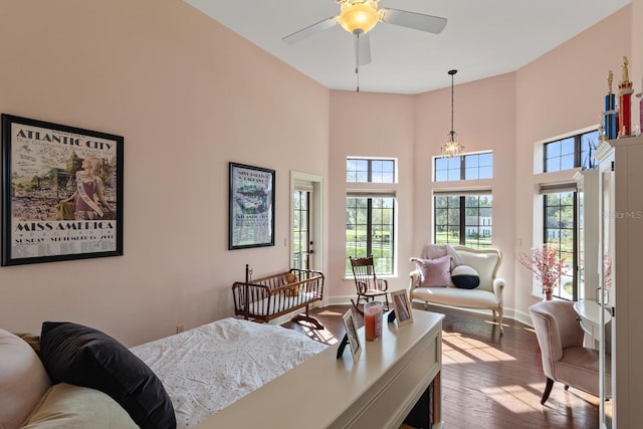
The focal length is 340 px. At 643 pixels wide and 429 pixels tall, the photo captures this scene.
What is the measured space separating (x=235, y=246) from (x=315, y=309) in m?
2.04

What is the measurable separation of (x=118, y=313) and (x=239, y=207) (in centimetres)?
167

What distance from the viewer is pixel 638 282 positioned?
1.70 m

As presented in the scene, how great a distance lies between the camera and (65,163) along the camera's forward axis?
2475 mm

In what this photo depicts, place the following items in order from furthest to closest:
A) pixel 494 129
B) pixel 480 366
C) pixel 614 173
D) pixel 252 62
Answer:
pixel 494 129
pixel 252 62
pixel 480 366
pixel 614 173

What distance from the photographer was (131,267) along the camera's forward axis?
288 cm

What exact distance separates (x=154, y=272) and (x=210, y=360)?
4.68ft

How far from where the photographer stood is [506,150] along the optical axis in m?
5.08

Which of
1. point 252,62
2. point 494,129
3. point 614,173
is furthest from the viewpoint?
point 494,129

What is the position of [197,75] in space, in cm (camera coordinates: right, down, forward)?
(-128, -143, 346)

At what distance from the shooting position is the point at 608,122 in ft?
7.06

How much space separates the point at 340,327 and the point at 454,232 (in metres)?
2.58

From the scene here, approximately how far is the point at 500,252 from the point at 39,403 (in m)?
5.37

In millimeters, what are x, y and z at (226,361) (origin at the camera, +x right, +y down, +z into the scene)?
(-563, 869, 1988)

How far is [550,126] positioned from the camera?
4.39 metres

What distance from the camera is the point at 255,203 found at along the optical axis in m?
4.21

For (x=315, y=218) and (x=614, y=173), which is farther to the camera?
(x=315, y=218)

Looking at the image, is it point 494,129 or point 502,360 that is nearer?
point 502,360

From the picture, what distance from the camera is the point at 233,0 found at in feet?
10.8

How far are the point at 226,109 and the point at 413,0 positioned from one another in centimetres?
223

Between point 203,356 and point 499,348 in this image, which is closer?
point 203,356

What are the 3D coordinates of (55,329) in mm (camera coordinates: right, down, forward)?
(-1119, 482, 1412)

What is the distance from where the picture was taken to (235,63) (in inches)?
155
